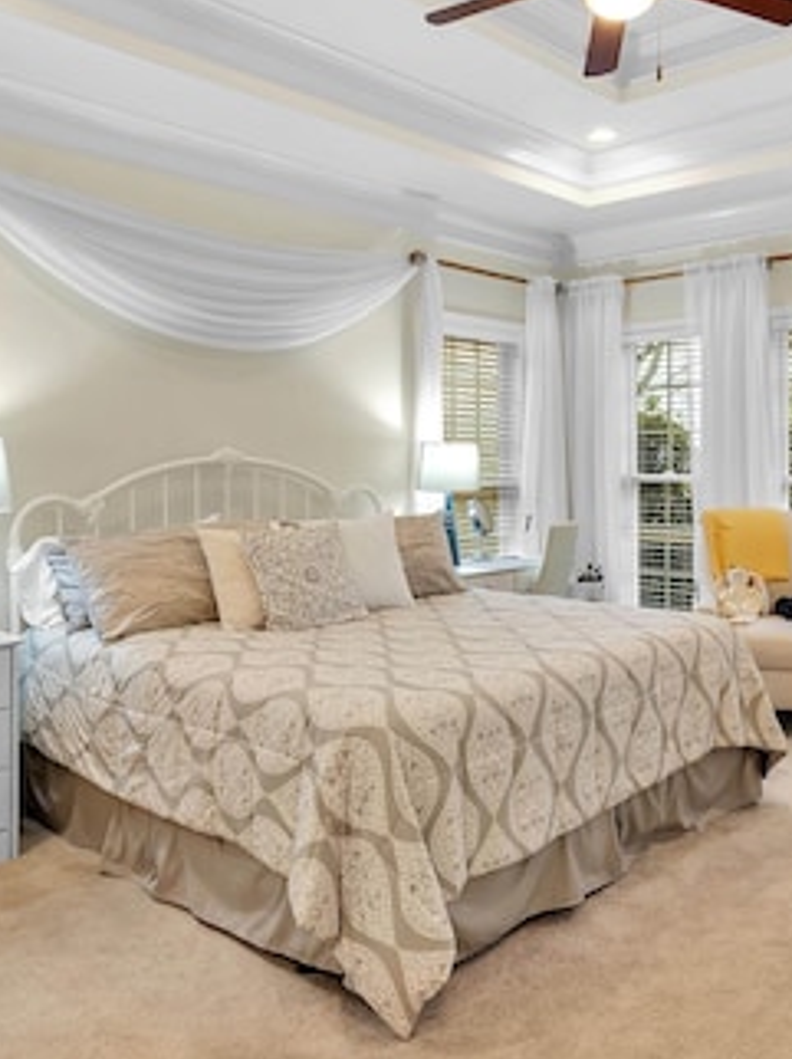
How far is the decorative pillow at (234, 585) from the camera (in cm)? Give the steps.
Opposite edges: (218, 526), (245, 632)
Physical size ≈ 39.8 cm
Size in pixels = √((245 − 218)² + (632 − 526)²) = 109 px
Focal length ≈ 1010 px
Distance = focal length × physical size / size in pixels = 1010 × 39.8 / 109 = 368.8 cm
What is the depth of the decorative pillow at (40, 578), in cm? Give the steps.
Opposite edges: (37, 539), (40, 630)
Physical size ≈ 34.2 cm
Size in pixels = √((40 − 37)² + (630 − 539)²) = 91 px
Distance = focal length × physical size / size in pixels = 1010 × 34.2 / 91 = 379.6 cm
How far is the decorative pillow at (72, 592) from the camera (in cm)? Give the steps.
Opposite edges: (59, 543), (82, 631)
Physical size ≈ 32.9 cm
Size in pixels = √((82 − 59)² + (631 − 543)²) = 91 px
Distance = focal length × physical size / size in pixels = 1010 × 32.9 / 91 = 365.2 cm
